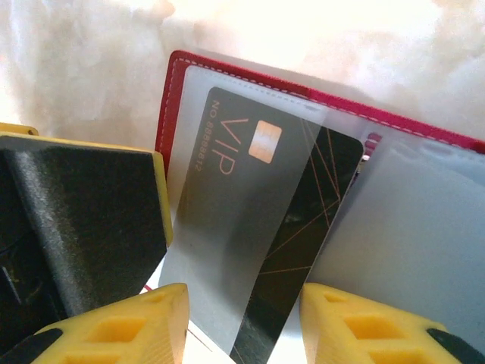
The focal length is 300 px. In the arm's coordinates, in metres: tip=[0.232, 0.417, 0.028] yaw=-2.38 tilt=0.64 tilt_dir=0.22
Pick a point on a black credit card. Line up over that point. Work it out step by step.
Black credit card: at (265, 187)
Going straight down, the gripper lands at: (263, 282)
Gap right in the picture ≈ 0.001 m
Gap up in the picture ≈ 0.034 m
Picture right, in the arm's axes = (cos(yaw), sin(yaw)) = (cos(-2.38), sin(-2.38)) = (-0.724, -0.690)
Picture up, in the arm's axes = (-sin(yaw), cos(yaw)) = (0.690, -0.724)
Move = gap right * picture right + gap up * picture up = 0.001 * (-0.724, -0.690) + 0.034 * (0.690, -0.724) = (0.023, -0.025) m
Target = tip + move = (0.232, 0.417) + (0.023, -0.025) = (0.255, 0.392) m
Length of the move = sqrt(0.023^2 + (-0.025)^2) = 0.034 m
Lined up already (within 0.02 m)? 0.034 >= 0.02, so no
